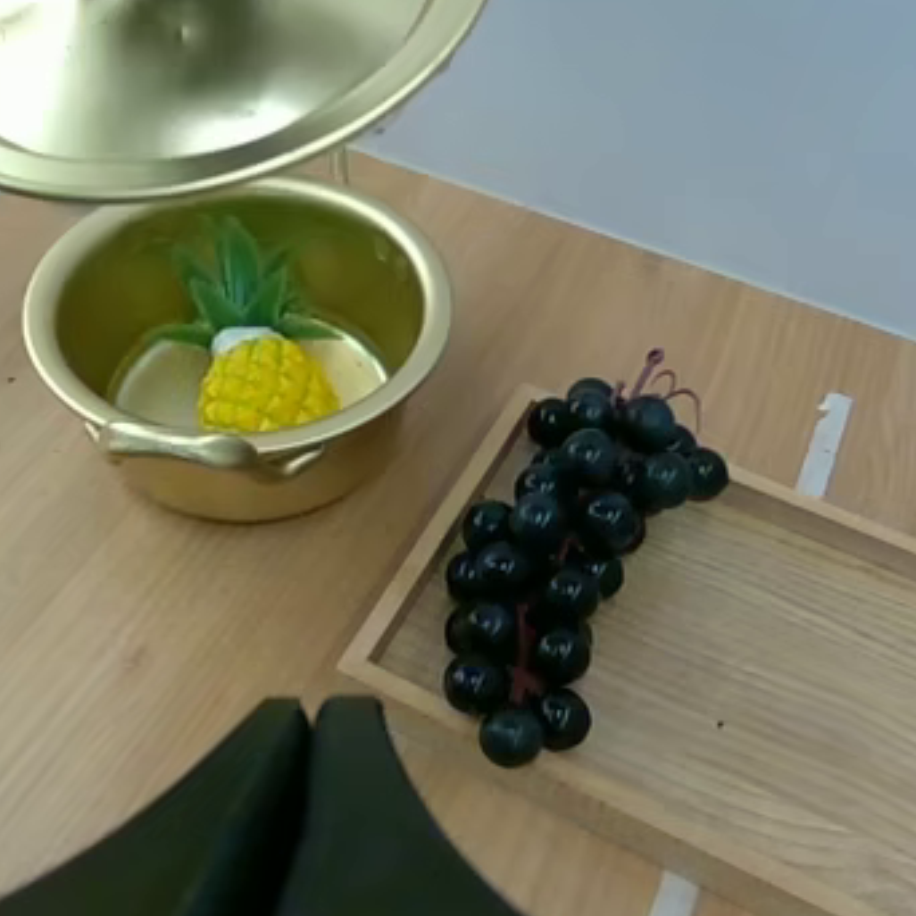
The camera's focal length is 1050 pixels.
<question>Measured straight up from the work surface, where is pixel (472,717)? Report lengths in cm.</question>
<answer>2.6</answer>
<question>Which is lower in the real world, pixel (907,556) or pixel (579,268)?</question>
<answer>pixel (579,268)</answer>
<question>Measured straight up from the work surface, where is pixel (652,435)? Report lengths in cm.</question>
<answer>6.4</answer>
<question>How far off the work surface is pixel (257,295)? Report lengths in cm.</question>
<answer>5.4</answer>
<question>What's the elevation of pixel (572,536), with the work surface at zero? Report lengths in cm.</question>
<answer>4.9</answer>
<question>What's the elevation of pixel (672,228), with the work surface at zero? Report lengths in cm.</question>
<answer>1.6</answer>
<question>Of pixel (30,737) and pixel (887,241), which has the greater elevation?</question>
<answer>pixel (887,241)</answer>
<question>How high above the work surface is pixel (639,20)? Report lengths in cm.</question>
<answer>12.0</answer>
